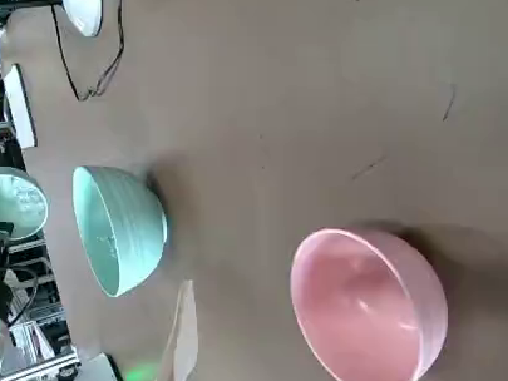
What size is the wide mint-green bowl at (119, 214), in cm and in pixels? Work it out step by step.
True size ≈ 16.8 cm
Edge pixels: (102, 167), (141, 282)
Size in pixels = sqrt((141 - 102)^2 + (282 - 167)^2) = 121 px
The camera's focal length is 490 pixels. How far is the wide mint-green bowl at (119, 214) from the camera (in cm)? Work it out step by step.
Depth = focal length * true size / size in pixels = 490 * 16.8 / 121 = 68.0 cm
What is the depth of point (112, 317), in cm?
118.4
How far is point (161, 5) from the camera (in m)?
0.558
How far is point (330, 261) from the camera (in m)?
0.365
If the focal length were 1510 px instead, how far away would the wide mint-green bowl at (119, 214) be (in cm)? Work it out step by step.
Depth = focal length * true size / size in pixels = 1510 * 16.8 / 121 = 209.7 cm
